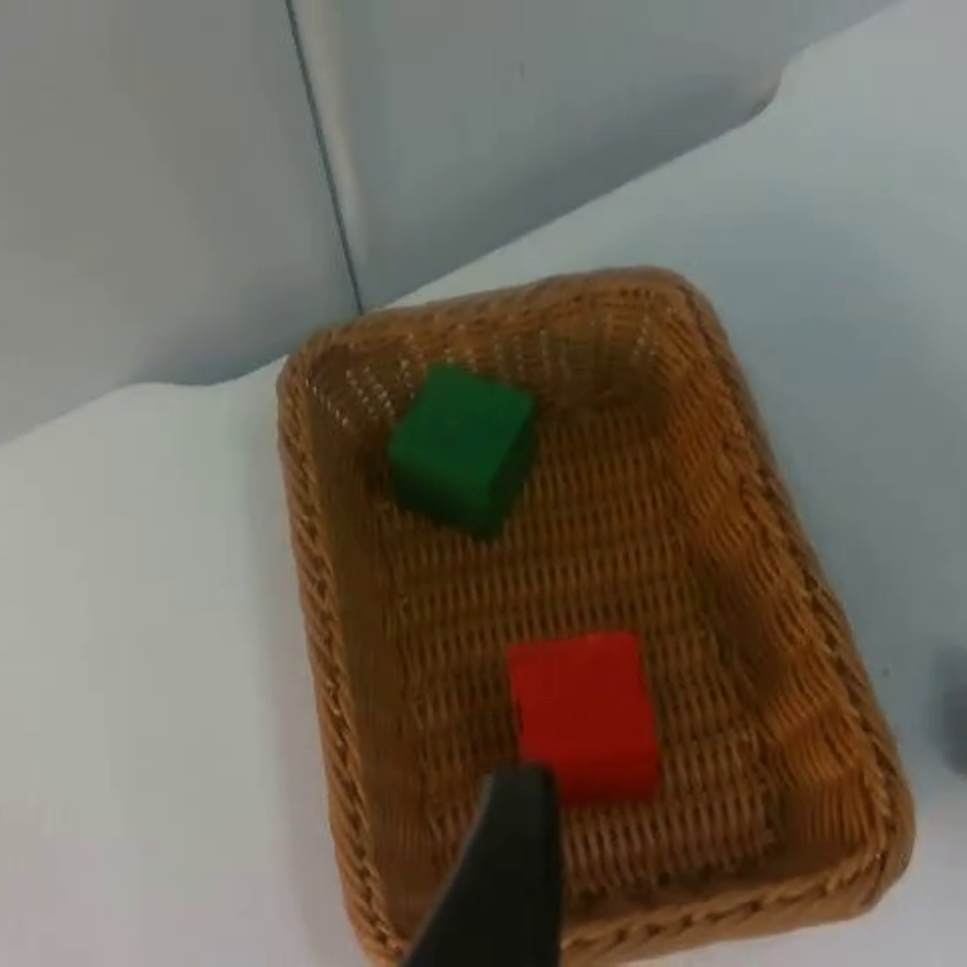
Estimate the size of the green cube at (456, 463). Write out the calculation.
Actual size ≈ 6.5 cm
Edge pixels: (436, 518), (488, 380)
Size in pixels = √((488 − 436)² + (518 − 380)²) = 147 px
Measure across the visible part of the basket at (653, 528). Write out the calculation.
Actual size ≈ 19.4 cm
Edge pixels: (313, 673), (820, 574)
Size in pixels = √((820 − 313)² + (673 − 574)²) = 517 px
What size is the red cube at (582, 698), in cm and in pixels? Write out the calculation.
Actual size ≈ 6.0 cm
Edge pixels: (574, 640), (596, 797)
Size in pixels = √((596 − 574)² + (797 − 640)²) = 159 px
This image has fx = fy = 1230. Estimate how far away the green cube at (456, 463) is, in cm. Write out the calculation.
Distance = focal length × actual size ÷ size in pixels = 1230 × 6.5 ÷ 147 = 54.4 cm
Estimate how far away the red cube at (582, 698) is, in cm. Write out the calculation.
Distance = focal length × actual size ÷ size in pixels = 1230 × 6.0 ÷ 159 = 46.4 cm
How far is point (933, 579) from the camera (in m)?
0.537
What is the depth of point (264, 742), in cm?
52.0
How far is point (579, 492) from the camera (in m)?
0.562
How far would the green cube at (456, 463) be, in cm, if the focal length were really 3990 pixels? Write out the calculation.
Distance = focal length × actual size ÷ size in pixels = 3990 × 6.5 ÷ 147 = 176.4 cm
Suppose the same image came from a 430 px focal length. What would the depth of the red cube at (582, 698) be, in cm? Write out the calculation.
Distance = focal length × actual size ÷ size in pixels = 430 × 6.0 ÷ 159 = 16.2 cm
